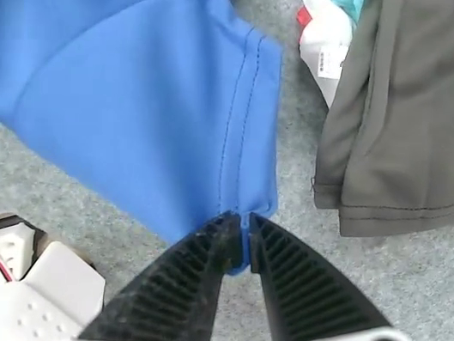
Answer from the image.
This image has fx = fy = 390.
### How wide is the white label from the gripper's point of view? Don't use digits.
one centimetre

